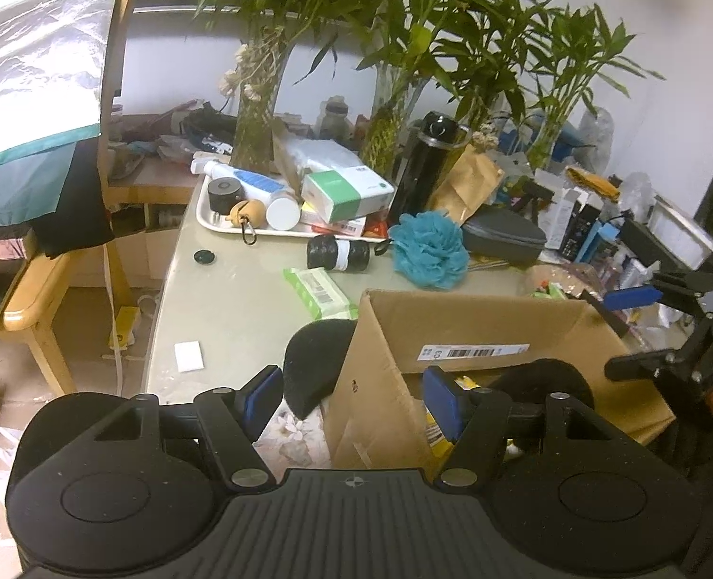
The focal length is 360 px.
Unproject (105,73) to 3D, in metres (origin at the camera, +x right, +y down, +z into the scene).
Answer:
(-0.421, -0.367, 0.396)

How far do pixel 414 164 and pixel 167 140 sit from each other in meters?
0.644

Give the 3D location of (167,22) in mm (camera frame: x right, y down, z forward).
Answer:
(-590, -843, 747)

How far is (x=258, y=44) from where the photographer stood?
373mm

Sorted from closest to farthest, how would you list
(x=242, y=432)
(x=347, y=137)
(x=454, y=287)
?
(x=242, y=432) → (x=454, y=287) → (x=347, y=137)

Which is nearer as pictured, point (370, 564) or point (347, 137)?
point (370, 564)

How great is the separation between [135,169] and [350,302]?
75.7cm

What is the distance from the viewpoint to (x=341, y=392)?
0.907 ft

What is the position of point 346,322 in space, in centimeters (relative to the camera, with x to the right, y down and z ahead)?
(-1.1, 3.6, 39.1)

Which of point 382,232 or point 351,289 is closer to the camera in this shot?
point 351,289

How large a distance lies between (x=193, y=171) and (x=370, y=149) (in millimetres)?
356

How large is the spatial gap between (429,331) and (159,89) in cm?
117.2

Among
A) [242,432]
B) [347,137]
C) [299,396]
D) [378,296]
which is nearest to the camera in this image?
[242,432]

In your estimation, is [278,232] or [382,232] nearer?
[278,232]

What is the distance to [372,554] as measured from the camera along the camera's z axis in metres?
0.042

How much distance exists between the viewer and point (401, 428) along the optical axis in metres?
0.173

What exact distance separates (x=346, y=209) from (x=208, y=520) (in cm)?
54.5

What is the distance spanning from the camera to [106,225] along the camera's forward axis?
547mm

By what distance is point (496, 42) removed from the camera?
63.0cm

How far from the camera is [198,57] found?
2.862 feet

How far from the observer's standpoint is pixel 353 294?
19.93 inches

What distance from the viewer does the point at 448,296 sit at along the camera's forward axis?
262 millimetres

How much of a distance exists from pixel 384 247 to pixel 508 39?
1.863 feet
